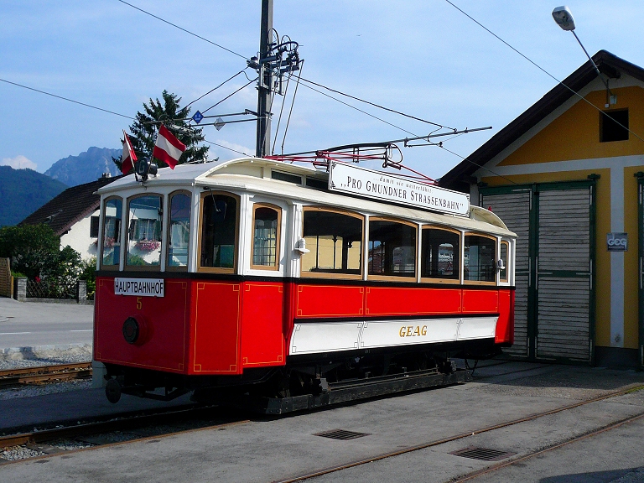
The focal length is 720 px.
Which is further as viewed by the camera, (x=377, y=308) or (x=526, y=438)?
(x=377, y=308)

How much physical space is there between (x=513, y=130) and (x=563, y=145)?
1.14 meters

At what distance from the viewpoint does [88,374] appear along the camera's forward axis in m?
12.4

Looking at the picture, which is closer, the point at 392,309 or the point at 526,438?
the point at 526,438

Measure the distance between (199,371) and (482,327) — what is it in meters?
6.41

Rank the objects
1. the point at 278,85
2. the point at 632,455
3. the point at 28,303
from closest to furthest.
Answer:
the point at 632,455 → the point at 278,85 → the point at 28,303

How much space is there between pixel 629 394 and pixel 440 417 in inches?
155

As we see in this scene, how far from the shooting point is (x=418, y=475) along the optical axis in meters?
6.32

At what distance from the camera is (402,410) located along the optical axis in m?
9.82

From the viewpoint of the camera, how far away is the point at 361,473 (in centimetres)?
634

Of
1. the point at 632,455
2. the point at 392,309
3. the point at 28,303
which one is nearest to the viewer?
the point at 632,455

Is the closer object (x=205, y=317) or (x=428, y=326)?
(x=205, y=317)

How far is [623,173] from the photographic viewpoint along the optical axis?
15227 mm

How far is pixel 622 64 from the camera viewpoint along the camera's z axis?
578 inches

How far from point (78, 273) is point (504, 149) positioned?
2255cm

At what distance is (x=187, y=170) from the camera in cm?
860

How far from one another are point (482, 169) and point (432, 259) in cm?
687

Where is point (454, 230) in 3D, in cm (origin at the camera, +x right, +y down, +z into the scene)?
(217, -18, 1178)

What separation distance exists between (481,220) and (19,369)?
8.83m

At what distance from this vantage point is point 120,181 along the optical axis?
348 inches

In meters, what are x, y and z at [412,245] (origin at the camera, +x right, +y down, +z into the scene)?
(1.34, 0.06, 10.69)

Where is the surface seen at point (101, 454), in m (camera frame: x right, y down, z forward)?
(-2.08, 2.02, 6.82)

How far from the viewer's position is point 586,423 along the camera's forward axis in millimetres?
8930
